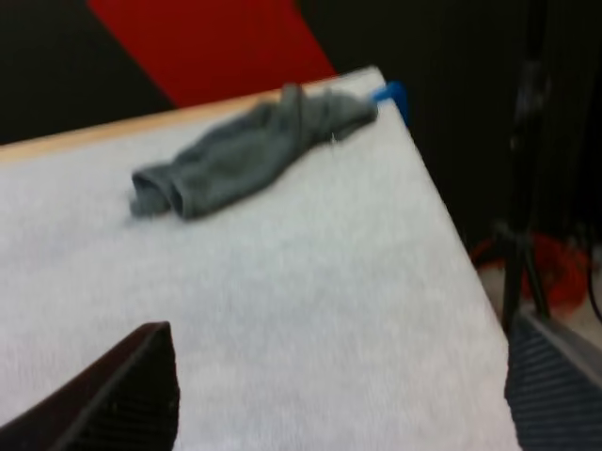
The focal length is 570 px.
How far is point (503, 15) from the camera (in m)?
0.958
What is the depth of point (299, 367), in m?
0.427
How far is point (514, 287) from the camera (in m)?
1.069
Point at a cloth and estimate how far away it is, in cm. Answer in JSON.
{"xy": [241, 155], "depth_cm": 59.8}
